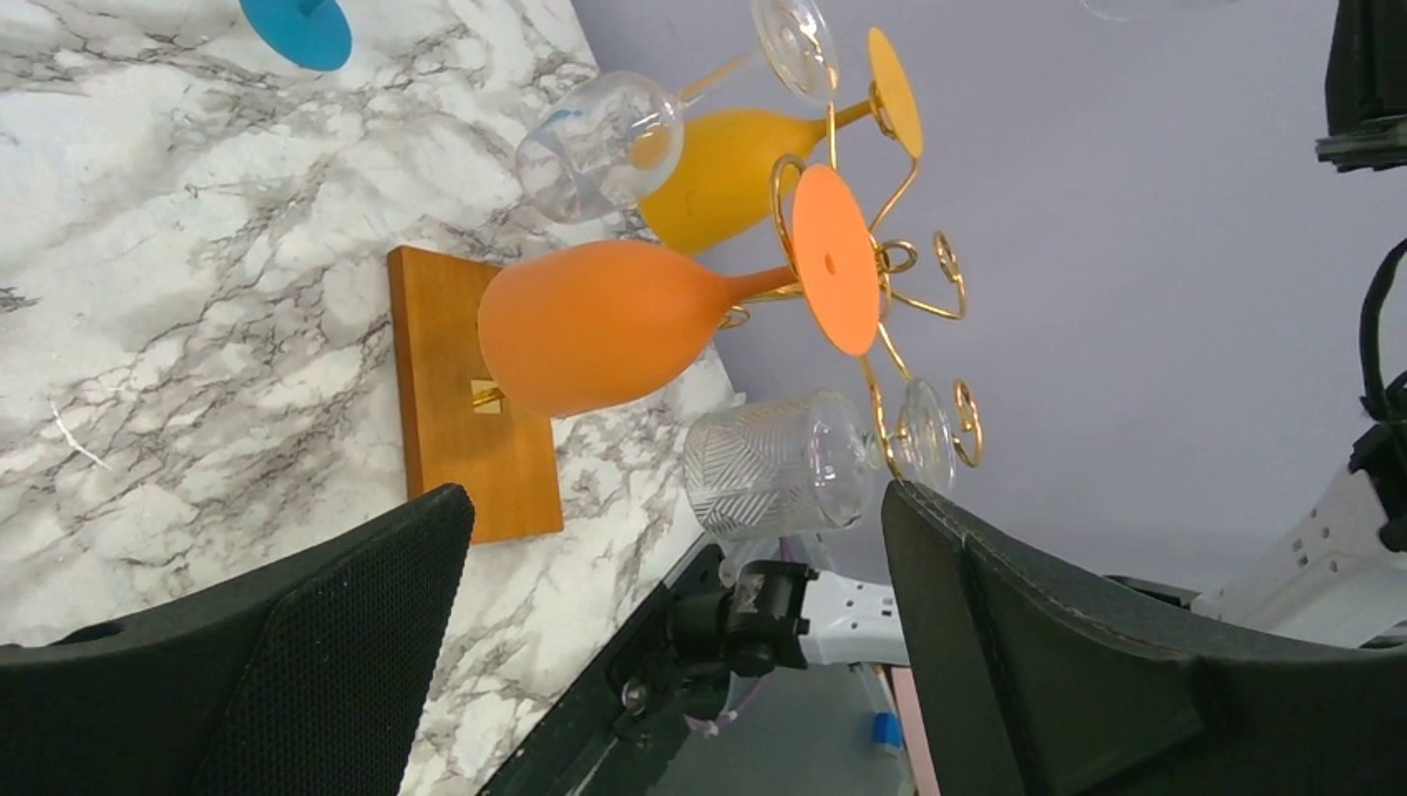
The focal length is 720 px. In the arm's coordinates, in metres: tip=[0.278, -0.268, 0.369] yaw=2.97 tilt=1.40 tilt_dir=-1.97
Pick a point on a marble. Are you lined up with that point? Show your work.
Marble: at (221, 178)
Spot straight below the gripper: (105, 626)
Offset right in the image ≈ -0.017 m, after correcting for the viewing angle (in raw pixels, the point is right of the landing spot)
Offset up in the image ≈ 0.257 m
Image right, in the arm's axes = (cos(yaw), sin(yaw)) = (cos(2.97), sin(2.97)) = (-0.985, 0.171)
Image up, in the arm's axes = (-sin(yaw), cos(yaw)) = (-0.171, -0.985)
Move = offset right × image right + offset up × image up = -0.017 × (-0.985, 0.171) + 0.257 × (-0.171, -0.985) = (-0.027, -0.256) m
Goal = tip + move = (0.278, -0.268) + (-0.027, -0.256) = (0.251, -0.524) m
Length of the move = √((-0.027)² + (-0.256)²) = 0.257 m
Lined up (within 0.02 m)? 0.257 ≥ 0.02, so no
